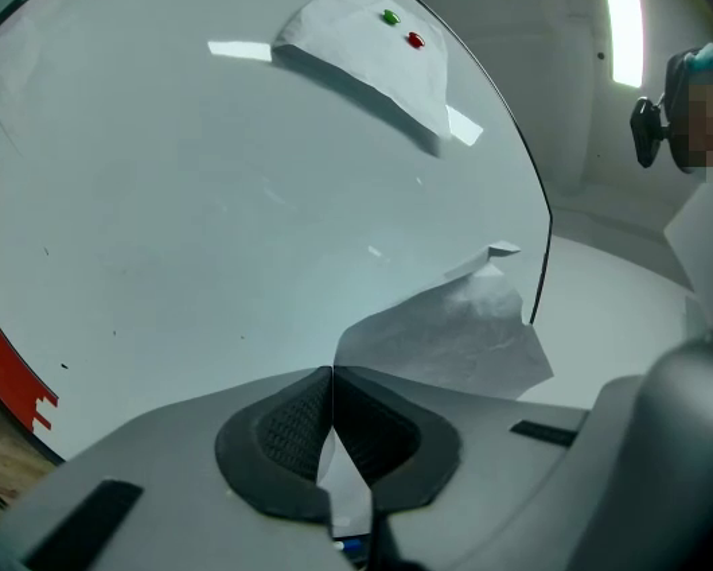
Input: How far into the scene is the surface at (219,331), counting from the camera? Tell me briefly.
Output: That's 0.113 meters.
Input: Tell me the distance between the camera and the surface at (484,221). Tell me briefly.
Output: Somewhere near 0.255 meters.
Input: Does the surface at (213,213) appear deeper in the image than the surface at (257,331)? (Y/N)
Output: N
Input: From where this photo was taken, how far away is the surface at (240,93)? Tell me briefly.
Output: 0.096 meters or so.
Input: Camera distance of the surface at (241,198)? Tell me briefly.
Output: Roughly 0.111 meters.
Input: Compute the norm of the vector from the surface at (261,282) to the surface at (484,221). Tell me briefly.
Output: About 0.288 meters apart.
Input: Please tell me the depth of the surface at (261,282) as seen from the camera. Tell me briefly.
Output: The depth is 0.124 meters.
